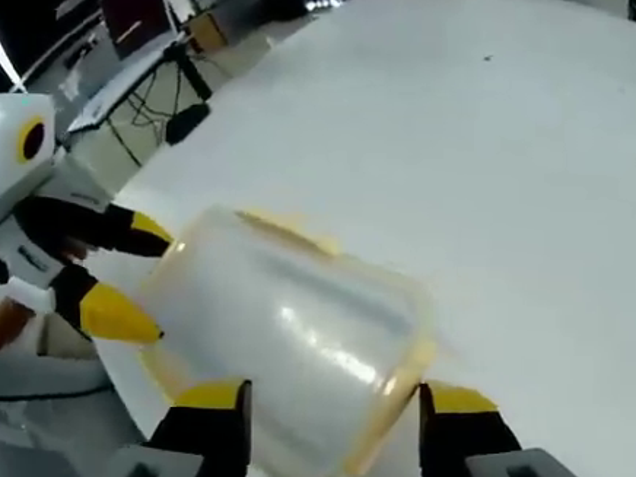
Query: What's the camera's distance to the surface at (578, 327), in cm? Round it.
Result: 14 cm
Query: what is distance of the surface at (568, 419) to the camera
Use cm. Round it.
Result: 11 cm
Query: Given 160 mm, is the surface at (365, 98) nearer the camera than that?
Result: No
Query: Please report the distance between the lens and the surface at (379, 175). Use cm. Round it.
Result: 27 cm
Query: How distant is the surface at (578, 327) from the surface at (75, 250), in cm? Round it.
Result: 35 cm
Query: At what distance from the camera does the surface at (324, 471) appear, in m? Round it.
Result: 0.14 m
